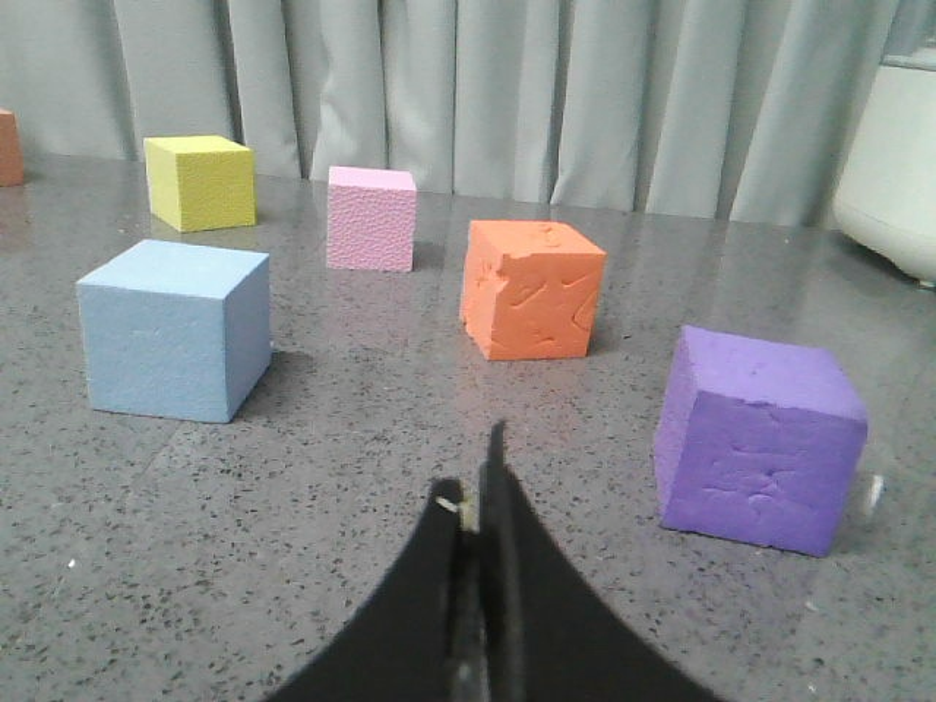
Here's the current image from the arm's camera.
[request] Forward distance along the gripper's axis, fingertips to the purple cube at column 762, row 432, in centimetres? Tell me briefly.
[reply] Roughly 12.4 centimeters ahead of the tips.
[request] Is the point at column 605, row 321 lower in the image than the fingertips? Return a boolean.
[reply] False.
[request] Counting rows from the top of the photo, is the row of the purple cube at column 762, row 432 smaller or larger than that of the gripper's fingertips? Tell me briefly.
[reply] The row number is smaller for the purple cube at column 762, row 432.
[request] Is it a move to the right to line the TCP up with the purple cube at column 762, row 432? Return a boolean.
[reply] True
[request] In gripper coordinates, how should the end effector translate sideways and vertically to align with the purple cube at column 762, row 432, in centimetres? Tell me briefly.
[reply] Shift 9.9 centimeters to the right and 4.8 centimeters down.
